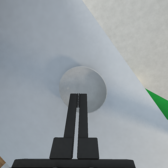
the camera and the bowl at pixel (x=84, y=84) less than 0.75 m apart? Yep.
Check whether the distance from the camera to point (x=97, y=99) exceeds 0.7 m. Nope.
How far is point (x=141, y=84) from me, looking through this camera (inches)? About 10.5 in.
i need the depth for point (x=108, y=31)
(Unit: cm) About 101.9 cm.
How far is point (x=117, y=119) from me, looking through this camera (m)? About 0.319 m.
